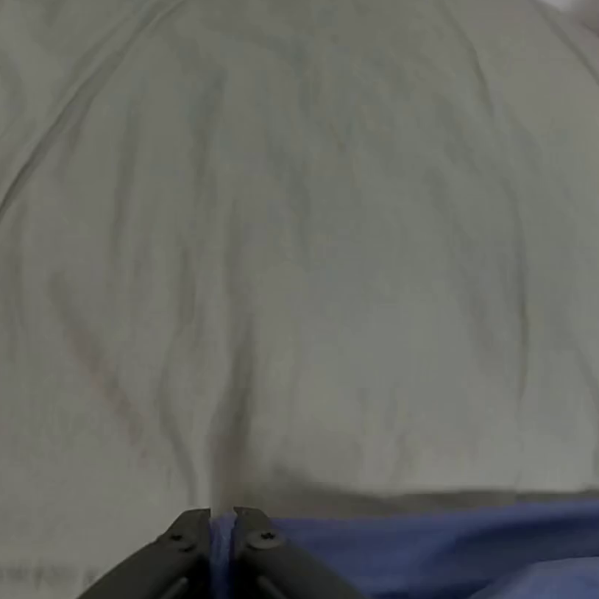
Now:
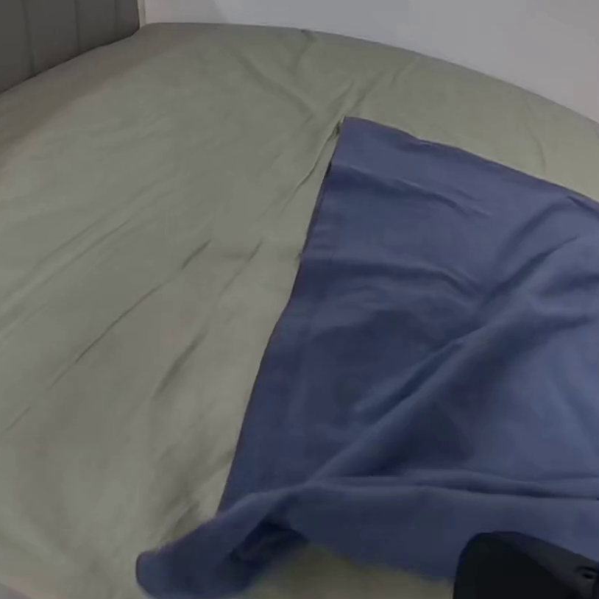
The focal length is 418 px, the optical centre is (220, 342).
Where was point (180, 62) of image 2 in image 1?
out of view
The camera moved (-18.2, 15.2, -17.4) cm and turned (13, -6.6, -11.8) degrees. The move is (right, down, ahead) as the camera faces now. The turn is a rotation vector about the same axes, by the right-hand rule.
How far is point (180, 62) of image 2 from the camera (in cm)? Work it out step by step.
Same point in image 1: out of view, so can't triangulate
Estimated depth ≈ 60.4 cm
